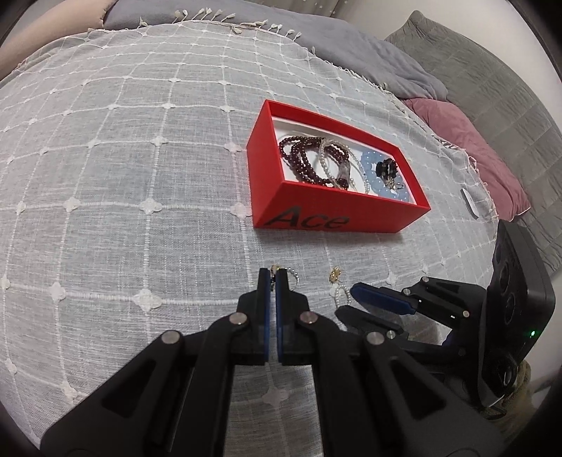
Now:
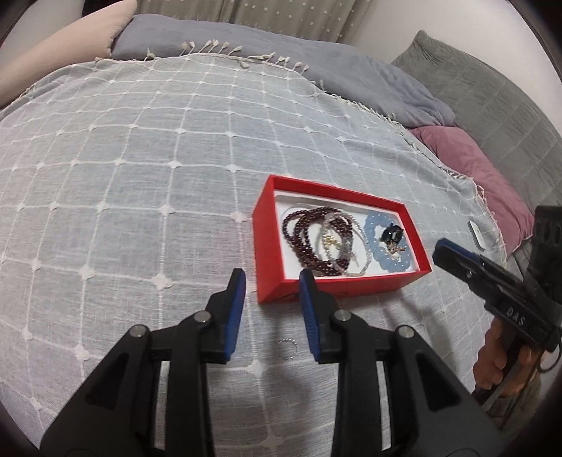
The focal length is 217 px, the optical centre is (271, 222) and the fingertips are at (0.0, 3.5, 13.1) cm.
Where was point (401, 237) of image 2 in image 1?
[397, 174]
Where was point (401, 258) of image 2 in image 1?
[399, 194]
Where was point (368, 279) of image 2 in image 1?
[369, 197]
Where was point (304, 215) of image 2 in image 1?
[300, 141]
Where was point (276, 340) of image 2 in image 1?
[274, 269]
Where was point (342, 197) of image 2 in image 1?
[338, 130]
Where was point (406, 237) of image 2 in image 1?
[403, 177]
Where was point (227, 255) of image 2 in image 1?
[220, 180]
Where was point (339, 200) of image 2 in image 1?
[335, 133]
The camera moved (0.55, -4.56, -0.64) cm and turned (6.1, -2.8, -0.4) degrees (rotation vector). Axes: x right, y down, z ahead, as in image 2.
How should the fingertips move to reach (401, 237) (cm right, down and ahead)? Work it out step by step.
Same point in image 1: (397, 174)
Lens distortion: too large to triangulate
Estimated depth ≈ 20.4 cm
Right of the camera ≈ 14.0 cm
Down from the camera ≈ 1.6 cm
From the fingertips = (right, down, depth) − fingertips = (14.0, 1.6, 20.4) − (0.0, 3.5, 13.1) = (14.0, -1.9, 7.3) cm
Between the fingers? no
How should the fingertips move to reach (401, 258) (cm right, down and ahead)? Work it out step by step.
Same point in image 1: (399, 194)
Lens distortion: too large to triangulate
Estimated depth ≈ 19.8 cm
Right of the camera ≈ 13.8 cm
Down from the camera ≈ 3.9 cm
From the fingertips = (right, down, depth) − fingertips = (13.8, 3.9, 19.8) − (0.0, 3.5, 13.1) = (13.8, 0.4, 6.7) cm
Between the fingers? no
